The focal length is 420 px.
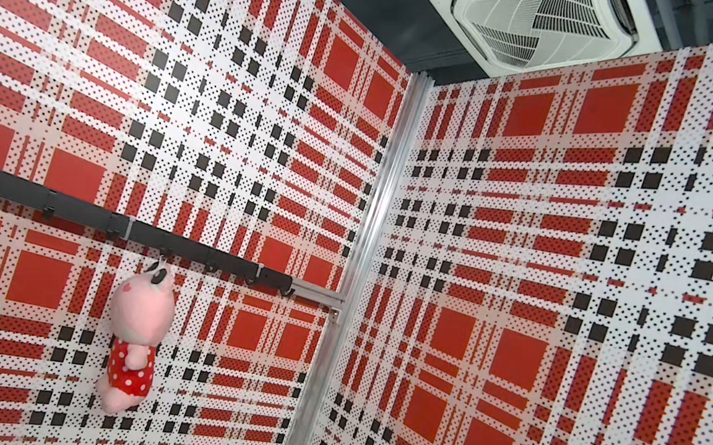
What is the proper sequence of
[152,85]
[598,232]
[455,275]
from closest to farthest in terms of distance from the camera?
[152,85]
[598,232]
[455,275]

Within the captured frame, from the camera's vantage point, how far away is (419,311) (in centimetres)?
80.8

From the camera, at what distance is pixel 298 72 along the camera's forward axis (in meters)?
0.78

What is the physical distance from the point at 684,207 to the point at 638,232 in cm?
5.3

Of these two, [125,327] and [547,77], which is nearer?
[125,327]

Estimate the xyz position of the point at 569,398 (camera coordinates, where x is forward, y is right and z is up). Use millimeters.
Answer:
(602, 285, -230)

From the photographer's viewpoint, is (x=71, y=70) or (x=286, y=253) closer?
(x=71, y=70)

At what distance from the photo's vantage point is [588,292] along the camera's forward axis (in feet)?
2.09

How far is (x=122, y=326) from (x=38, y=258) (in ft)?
0.49

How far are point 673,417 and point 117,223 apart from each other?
2.419 feet

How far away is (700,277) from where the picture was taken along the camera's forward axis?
56.8 centimetres

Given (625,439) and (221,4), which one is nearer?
(625,439)

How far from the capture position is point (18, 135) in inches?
19.44

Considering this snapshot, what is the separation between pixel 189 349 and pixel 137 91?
1.346 feet

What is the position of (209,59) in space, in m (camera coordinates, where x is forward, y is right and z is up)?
(0.658, -0.234, 0.236)

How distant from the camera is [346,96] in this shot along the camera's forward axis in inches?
33.88

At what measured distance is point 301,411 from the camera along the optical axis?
2.887 ft

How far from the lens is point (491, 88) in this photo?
0.87 metres

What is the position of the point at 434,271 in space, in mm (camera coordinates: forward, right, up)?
(816, 141, -90)

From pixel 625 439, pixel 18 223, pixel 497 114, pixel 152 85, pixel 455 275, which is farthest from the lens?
pixel 497 114

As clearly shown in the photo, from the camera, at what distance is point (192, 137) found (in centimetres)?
65.2

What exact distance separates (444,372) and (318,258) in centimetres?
32.0

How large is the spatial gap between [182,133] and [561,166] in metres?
0.60
